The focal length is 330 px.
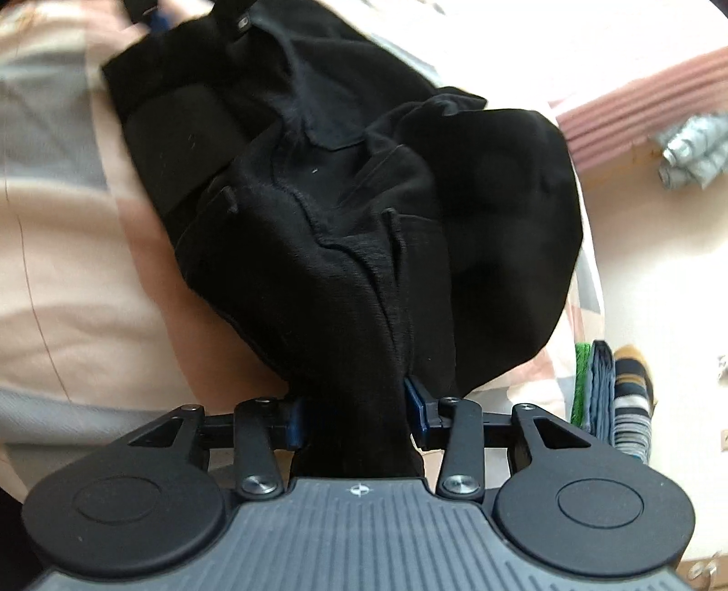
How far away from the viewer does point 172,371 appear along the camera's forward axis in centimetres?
13.4

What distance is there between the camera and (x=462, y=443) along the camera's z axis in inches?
2.83

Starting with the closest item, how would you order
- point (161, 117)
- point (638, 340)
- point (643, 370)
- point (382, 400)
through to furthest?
point (382, 400), point (161, 117), point (643, 370), point (638, 340)

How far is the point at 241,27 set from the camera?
13.5 cm

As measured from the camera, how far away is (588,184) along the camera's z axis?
5.900ft

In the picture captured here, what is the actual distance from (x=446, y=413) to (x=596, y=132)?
2.019m

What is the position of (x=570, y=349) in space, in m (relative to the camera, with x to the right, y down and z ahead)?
(0.339, 0.076, 0.462)

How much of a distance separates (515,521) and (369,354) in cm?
6.8

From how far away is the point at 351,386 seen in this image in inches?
4.12

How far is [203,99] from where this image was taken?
0.139 metres

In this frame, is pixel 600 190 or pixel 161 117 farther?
pixel 600 190

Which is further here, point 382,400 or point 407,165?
point 407,165

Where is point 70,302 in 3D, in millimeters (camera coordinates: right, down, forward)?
(-126, 0, 108)

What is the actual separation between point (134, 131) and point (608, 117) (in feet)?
6.695

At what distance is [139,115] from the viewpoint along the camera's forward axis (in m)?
0.132

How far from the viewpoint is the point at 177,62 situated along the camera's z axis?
0.132 metres

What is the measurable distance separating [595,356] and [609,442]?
0.152 meters

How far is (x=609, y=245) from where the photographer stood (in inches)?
61.85

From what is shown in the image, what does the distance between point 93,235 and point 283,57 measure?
13.4 centimetres

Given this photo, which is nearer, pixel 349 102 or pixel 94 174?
pixel 94 174

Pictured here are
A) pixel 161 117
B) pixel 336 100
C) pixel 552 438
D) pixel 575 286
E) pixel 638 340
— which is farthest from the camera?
pixel 638 340

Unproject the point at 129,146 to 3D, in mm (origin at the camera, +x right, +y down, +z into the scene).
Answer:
(-121, -83, 134)

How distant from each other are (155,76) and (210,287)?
0.432 feet
